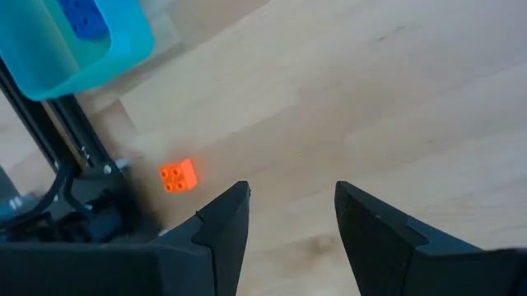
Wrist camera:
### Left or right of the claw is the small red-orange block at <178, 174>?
left

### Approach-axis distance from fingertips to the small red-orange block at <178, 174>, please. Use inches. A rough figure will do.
7

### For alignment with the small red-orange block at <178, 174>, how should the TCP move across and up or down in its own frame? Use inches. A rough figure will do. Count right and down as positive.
[-4, 3]

